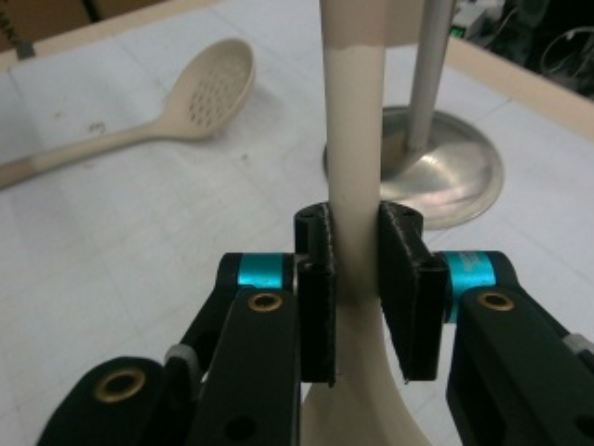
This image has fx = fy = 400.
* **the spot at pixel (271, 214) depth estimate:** 311 millimetres
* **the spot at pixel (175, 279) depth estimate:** 280 millimetres
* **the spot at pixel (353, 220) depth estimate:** 97 millimetres
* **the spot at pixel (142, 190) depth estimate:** 337 millimetres
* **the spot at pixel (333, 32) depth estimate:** 84 millimetres
